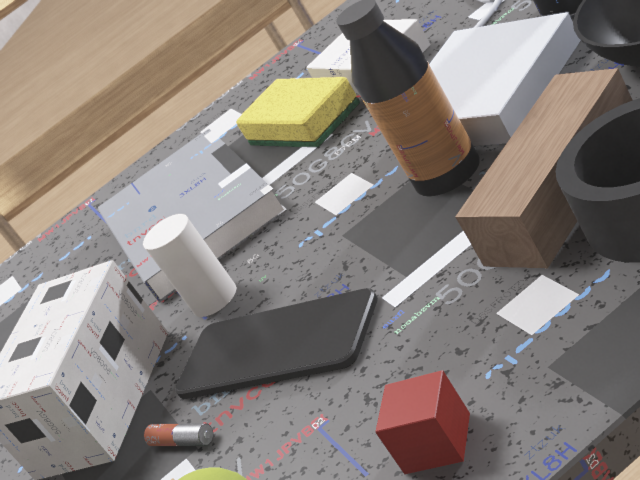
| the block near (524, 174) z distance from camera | 0.784 metres |
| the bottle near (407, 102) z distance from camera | 0.861 metres |
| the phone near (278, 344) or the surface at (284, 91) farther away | The surface at (284, 91) |
